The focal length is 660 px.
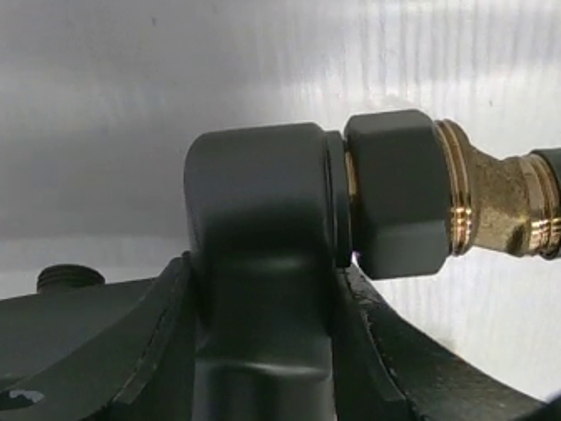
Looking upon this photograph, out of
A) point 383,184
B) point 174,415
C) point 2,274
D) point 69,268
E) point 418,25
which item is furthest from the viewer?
point 2,274

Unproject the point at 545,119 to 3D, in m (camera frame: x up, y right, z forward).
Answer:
(0.027, 0.079, 0.194)

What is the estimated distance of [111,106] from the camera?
0.19 meters

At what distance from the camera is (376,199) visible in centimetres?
11.8

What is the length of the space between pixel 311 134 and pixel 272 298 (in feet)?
0.10

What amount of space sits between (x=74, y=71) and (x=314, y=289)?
100mm

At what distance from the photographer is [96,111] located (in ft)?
0.62

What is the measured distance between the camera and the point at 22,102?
0.19 m

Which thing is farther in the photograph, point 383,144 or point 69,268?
point 69,268

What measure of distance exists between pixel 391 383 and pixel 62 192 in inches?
5.93

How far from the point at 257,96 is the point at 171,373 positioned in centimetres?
11.5

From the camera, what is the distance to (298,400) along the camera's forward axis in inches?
5.27

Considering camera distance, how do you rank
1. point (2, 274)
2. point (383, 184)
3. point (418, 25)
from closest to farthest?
point (383, 184)
point (418, 25)
point (2, 274)

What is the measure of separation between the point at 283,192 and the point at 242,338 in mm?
32

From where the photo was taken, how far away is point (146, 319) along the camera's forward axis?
10.6 centimetres

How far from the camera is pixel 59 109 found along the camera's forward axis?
187 millimetres

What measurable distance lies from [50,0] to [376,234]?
109mm

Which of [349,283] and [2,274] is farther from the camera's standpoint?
[2,274]

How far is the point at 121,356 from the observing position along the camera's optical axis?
3.56 inches

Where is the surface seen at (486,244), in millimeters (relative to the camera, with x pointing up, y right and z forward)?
(-7, 40, 127)

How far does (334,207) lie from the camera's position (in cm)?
12.1

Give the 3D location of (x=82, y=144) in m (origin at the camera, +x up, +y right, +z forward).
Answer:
(0.020, -0.059, 0.194)

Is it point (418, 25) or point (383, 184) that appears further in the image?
point (418, 25)
